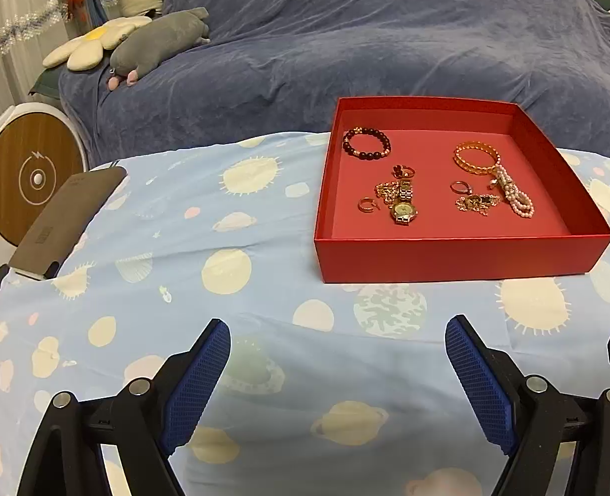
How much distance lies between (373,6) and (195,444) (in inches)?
47.01

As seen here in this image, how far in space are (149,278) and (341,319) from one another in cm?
17.9

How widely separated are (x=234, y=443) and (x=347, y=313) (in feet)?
0.390

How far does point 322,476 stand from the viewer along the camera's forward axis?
0.471ft

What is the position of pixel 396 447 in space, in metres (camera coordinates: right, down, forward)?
(0.050, 0.118, 0.148)

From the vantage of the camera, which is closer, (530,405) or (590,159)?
(530,405)

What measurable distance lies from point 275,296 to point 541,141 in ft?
1.055

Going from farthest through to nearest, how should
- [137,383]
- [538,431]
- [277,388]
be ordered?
[277,388] > [137,383] > [538,431]

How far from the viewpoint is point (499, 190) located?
0.269 meters

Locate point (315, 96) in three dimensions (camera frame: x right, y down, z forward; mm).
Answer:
(20, -384, 722)

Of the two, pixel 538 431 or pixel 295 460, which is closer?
pixel 538 431

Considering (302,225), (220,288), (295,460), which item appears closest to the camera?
(295,460)

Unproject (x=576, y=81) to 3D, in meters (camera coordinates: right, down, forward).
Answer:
(0.751, -0.476, 0.518)

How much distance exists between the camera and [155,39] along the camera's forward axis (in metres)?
0.816

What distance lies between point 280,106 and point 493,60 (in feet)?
1.947

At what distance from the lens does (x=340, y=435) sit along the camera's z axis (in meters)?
0.159

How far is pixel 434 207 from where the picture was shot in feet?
0.885

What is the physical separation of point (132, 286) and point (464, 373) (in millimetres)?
277

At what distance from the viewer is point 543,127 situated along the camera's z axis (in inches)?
23.75

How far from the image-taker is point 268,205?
0.993 ft

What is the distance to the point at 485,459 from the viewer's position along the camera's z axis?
12.8 centimetres

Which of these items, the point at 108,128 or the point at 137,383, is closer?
the point at 137,383

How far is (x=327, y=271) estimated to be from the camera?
8.76 inches
